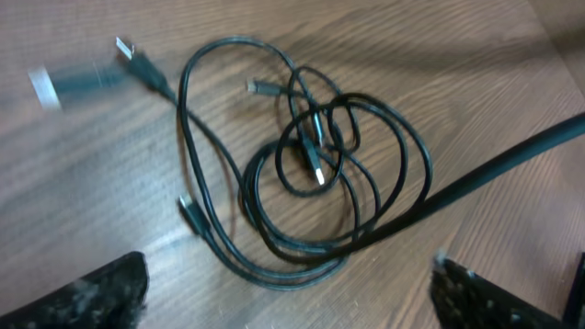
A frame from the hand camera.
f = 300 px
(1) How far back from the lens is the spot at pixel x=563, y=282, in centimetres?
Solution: 42.8
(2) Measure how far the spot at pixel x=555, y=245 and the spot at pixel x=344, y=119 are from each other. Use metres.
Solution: 0.407
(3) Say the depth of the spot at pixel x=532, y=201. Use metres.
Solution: 0.448
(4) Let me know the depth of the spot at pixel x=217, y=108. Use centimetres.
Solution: 24.1
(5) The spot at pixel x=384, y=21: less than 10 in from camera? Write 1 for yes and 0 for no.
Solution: 0
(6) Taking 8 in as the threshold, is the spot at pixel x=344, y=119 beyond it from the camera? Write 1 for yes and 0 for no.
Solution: 1
